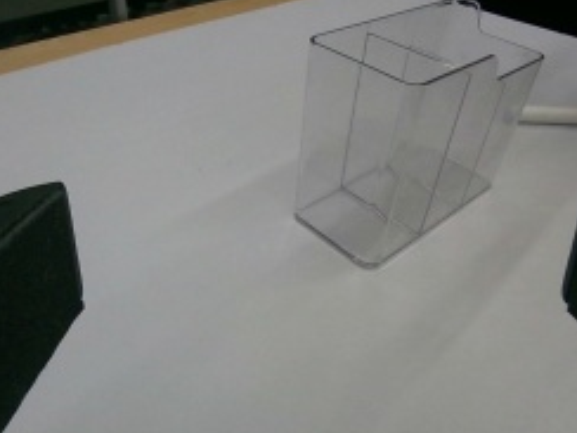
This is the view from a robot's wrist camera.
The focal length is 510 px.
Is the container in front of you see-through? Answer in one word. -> Yes
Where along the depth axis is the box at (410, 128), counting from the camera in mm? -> About 215 millimetres.
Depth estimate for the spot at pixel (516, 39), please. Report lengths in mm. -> About 546 millimetres.
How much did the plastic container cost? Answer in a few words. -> Can't tell from the photo.
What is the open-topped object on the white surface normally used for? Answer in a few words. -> Holding or storing small items.
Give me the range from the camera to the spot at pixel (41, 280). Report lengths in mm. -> About 78 millimetres.
